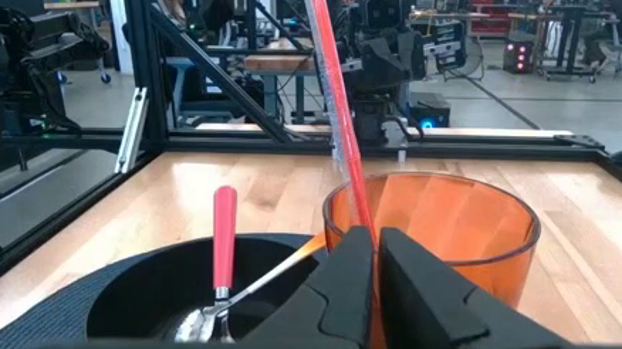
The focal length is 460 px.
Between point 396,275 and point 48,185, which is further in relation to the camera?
point 48,185

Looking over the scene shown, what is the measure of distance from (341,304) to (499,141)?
0.83 metres

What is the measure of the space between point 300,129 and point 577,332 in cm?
64.9

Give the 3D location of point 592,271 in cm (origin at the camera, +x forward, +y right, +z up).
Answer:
(44.7, 28.4, -9.8)

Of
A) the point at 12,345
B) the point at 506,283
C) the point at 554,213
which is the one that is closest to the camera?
the point at 506,283

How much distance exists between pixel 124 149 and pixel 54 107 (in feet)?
0.65

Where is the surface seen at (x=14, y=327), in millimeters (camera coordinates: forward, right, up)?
(359, -227, -117)

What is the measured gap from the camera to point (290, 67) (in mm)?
2194

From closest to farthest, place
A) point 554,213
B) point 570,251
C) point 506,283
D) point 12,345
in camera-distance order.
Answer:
point 506,283
point 12,345
point 570,251
point 554,213

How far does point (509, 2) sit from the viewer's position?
184.76 inches

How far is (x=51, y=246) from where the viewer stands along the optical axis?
19.91 inches

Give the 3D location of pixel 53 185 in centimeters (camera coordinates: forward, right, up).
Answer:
(290.1, -159.2, -6.6)

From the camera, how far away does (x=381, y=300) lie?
0.10m

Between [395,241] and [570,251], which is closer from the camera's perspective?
[395,241]

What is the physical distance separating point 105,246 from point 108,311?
194mm

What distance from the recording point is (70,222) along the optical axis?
56.1 cm

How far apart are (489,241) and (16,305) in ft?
1.31

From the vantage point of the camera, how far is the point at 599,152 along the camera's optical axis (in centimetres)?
75.8

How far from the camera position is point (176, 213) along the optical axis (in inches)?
23.06

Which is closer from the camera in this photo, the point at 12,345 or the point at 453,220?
the point at 453,220

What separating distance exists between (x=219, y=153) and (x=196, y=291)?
1.507 ft

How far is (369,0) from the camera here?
577 millimetres

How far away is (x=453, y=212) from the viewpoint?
227mm
